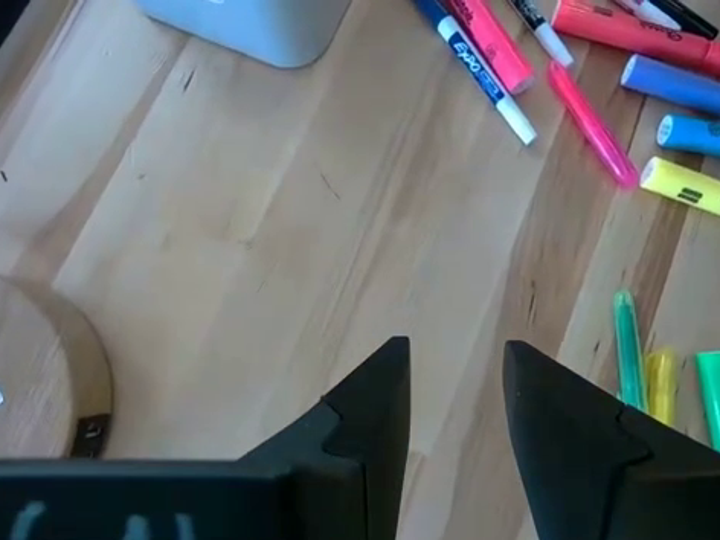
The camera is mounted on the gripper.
Operator: Moving the green marker at pixel (714, 363) only sideways to close the gap with the orange marker at pixel (589, 22), does it go left or right? Answer in JSON.
Robot: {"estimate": "left"}
Operator: To slide the orange marker at pixel (589, 22) to the nearest side edge of the photo, which way should it move, right or left? Answer in JSON.
Robot: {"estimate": "right"}
Operator: In a list sorted by decreasing x-coordinate, would an object exactly at the image centre come before or after the green marker at pixel (714, 363)? Answer in JSON.
Robot: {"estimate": "after"}
Operator: Starting a slow downward pan at the top of the picture, which would a viewer see before the other: the orange marker at pixel (589, 22) or the green marker at pixel (714, 363)? Answer in JSON.
Robot: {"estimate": "the orange marker"}
